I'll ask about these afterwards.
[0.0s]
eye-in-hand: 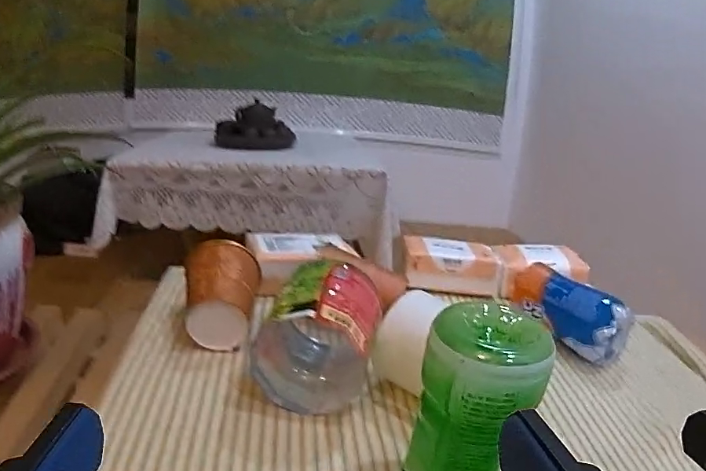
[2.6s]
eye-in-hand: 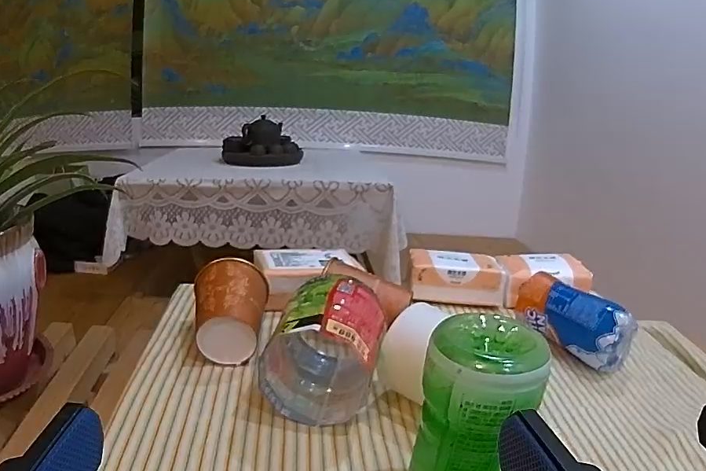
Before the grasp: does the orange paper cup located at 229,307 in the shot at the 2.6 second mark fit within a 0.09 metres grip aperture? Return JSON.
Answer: {"value": true}
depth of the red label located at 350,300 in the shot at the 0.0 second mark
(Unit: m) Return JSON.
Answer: {"value_m": 0.339}
